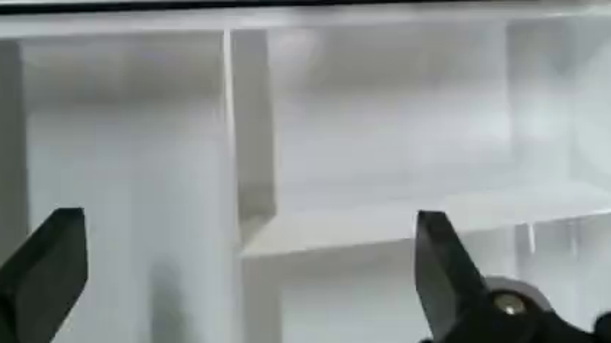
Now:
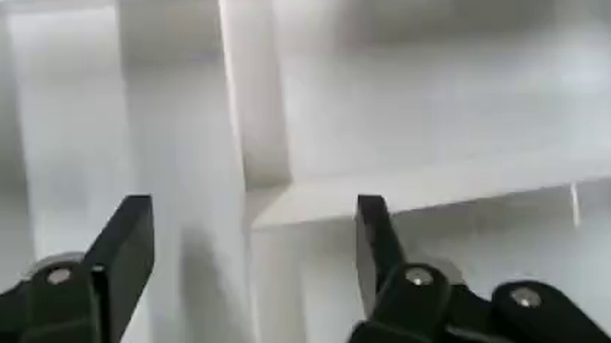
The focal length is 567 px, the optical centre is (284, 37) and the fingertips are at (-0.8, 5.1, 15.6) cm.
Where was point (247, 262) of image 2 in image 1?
[233, 287]
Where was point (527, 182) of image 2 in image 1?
[487, 221]
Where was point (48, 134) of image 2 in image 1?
[51, 153]
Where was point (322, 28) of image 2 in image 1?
[313, 73]
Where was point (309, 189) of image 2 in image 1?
[292, 220]
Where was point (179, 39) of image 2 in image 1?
[181, 78]
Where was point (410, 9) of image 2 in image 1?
[392, 61]
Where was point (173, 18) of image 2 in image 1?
[178, 58]
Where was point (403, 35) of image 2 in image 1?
[384, 84]
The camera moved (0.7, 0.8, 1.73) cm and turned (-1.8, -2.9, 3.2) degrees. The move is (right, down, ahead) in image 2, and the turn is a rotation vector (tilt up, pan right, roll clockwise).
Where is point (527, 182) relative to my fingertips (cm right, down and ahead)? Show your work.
In image 1: (487, 221)
Lens distortion: small, but the parallax is too slight for a reliable depth
Depth by eye: about 18.4 cm
Right of the camera = (x - centre x) * depth / focal length = (527 - 284) * 18.4 / 567 = 7.9 cm
Down from the camera = (y - centre y) * depth / focal length = (182 - 37) * 18.4 / 567 = 4.7 cm
Offset = (right, down, depth) - fingertips = (7.9, 4.7, 18.4) - (-0.8, 5.1, 15.6) = (8.7, -0.4, 2.8) cm
If I closed now, would that point be between the fingertips? no
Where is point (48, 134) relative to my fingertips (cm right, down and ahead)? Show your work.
In image 1: (51, 153)
Lens distortion: small
With the camera's turn undone = (51, 153) rotated by (1.8, 2.9, -3.2) degrees = (91, 144)
Shift in x = 91 - 48 = 43 px
Pixels from centre = 91 - 284 = -193 px
Depth = (focal length * move right - pixels from centre * move ahead) / shift = (567 * 0.7 - (-193) * 1.73) / 43 = (396.9 - (-333.89)) / 43 = 730.79 / 43 = 17.0 cm
Right of the camera = (x - centre x) * depth / focal length = (48 - 284) * 17.0 / 567 = -7.1 cm
Down from the camera = (y - centre y) * depth / focal length = (134 - 37) * 17.0 / 567 = 2.9 cm
Offset = (right, down, depth) - fingertips = (-7.1, 2.9, 17.0) - (-0.8, 5.1, 15.6) = (-6.3, -2.2, 1.4) cm
If I closed now, would that point be between the fingertips? no
